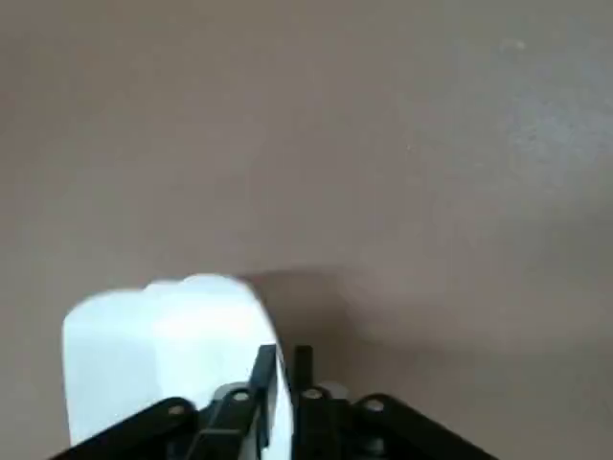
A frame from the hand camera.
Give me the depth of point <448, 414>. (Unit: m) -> About 0.167 m.
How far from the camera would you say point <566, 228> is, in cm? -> About 15.9 cm.
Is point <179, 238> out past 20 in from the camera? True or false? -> False.
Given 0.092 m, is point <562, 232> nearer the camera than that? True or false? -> False.
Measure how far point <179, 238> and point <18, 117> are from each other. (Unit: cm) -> About 13.9 cm.
